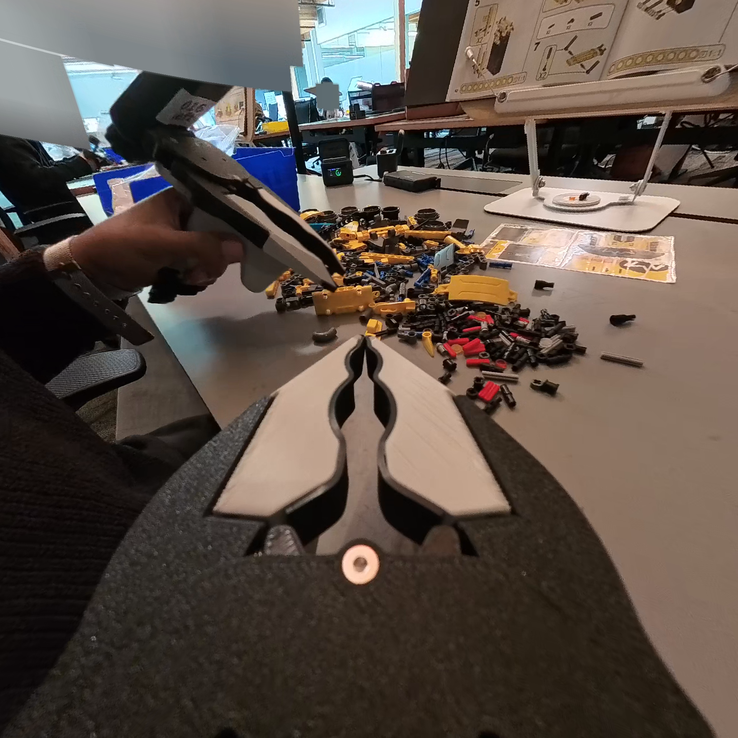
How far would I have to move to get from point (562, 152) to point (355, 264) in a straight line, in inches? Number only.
91.3
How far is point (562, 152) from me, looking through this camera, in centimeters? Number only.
192.3
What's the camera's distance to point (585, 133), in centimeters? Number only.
145.6
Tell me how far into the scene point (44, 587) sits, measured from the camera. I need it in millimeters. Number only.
141
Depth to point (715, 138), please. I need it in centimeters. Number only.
119.5
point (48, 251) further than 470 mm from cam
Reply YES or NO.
NO
